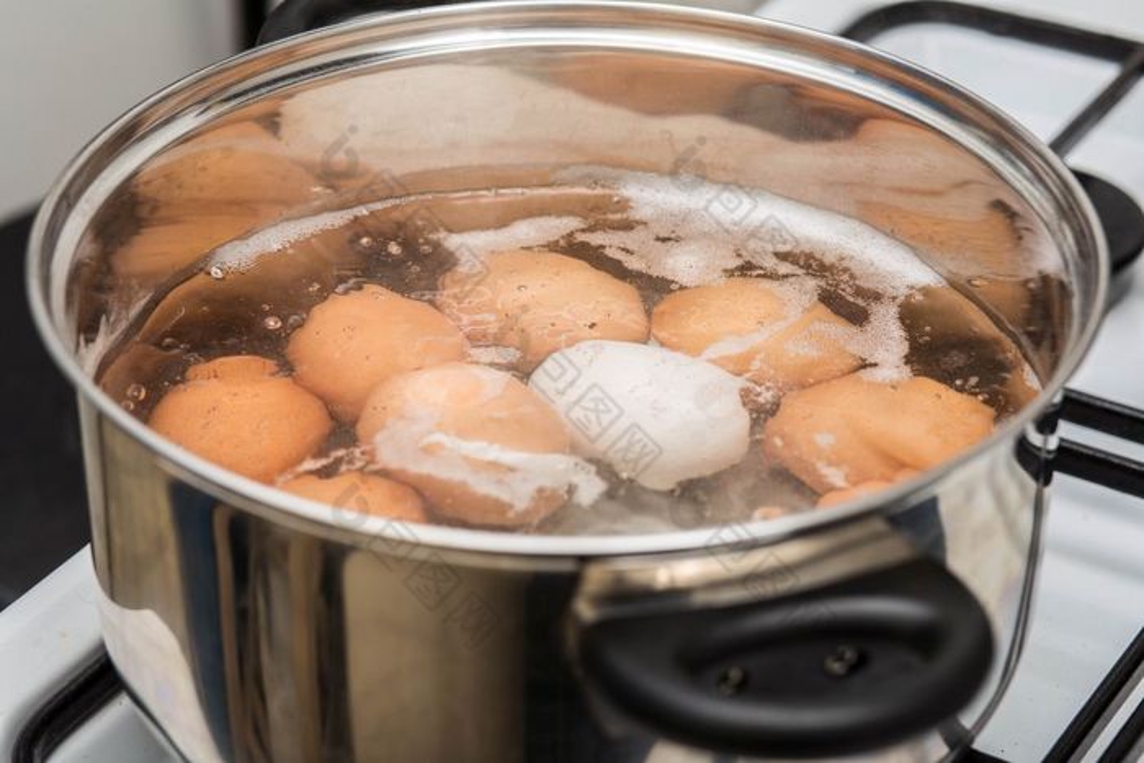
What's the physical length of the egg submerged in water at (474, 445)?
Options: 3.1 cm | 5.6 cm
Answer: 5.6 cm
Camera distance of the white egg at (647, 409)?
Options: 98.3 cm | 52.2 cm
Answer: 52.2 cm
